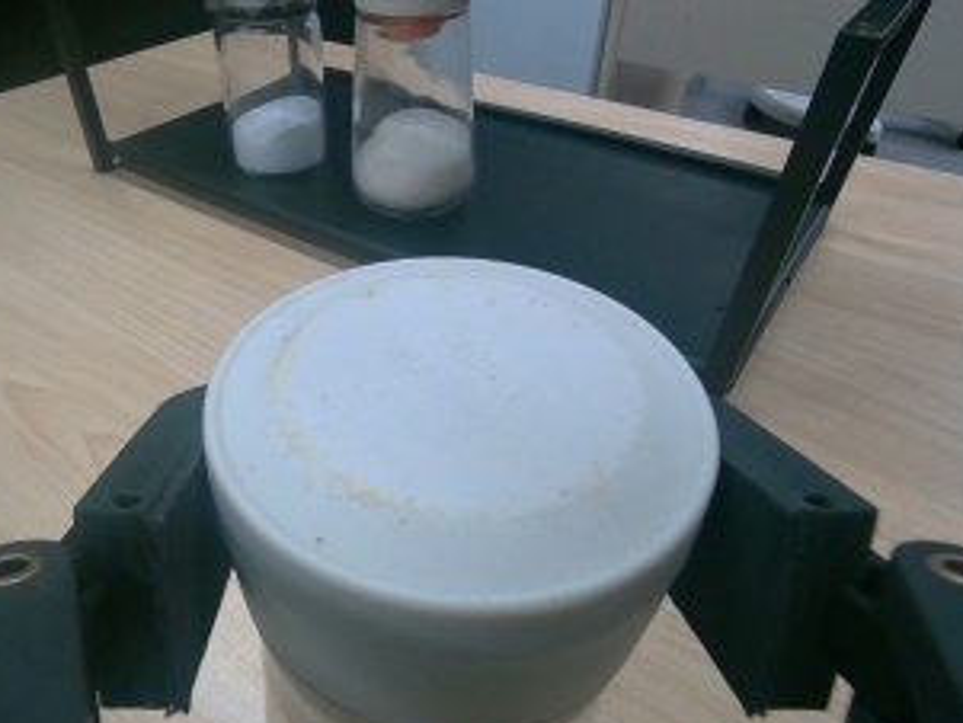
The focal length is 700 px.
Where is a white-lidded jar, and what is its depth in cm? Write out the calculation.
Position in the image: (462, 443)
Opposite edges: (219, 514), (702, 509)
Size in pixels = √((702 - 219)² + (514 - 509)²) = 483 px
True size ≈ 5.0 cm
Depth = focal length × true size / size in pixels = 700 × 5.0 / 483 = 7.2 cm
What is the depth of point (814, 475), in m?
0.08
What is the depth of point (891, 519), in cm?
27.6
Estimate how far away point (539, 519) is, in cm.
6.9
